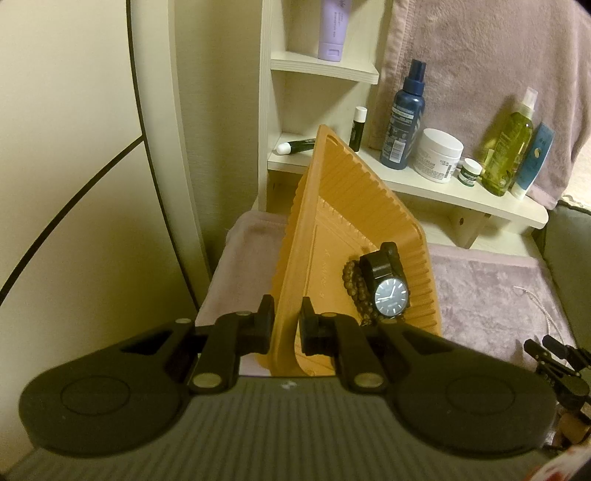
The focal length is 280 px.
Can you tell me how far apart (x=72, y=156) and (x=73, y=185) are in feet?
0.121

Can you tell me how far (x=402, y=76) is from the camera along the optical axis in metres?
0.300

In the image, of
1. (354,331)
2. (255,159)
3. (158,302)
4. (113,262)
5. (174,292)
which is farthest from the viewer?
(174,292)

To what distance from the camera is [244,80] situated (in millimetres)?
356

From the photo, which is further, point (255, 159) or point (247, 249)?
point (255, 159)

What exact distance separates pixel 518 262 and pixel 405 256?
269mm

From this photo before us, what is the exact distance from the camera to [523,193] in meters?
0.334

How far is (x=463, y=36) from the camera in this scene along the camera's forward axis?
233 mm

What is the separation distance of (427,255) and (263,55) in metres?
0.307

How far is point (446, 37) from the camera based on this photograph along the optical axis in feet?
0.796

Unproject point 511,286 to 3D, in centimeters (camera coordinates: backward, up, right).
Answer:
(-33.4, -8.4, 36.2)

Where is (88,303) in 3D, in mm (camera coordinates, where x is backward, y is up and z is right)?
(-309, -98, -287)

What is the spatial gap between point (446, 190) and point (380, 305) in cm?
19.4

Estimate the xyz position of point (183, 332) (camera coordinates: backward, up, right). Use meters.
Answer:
(-0.081, -0.032, -0.035)

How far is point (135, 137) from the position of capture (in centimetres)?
36.3

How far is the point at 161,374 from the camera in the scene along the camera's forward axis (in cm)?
5.9

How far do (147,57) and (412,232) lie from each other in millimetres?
453

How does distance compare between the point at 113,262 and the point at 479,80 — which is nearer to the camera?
the point at 479,80

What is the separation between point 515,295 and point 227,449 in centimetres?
47.0

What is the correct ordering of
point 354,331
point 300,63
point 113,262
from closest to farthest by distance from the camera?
point 354,331 < point 300,63 < point 113,262

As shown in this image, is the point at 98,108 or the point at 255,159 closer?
the point at 98,108

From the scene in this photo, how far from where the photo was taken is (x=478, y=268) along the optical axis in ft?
1.175

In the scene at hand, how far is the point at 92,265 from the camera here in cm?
31.4
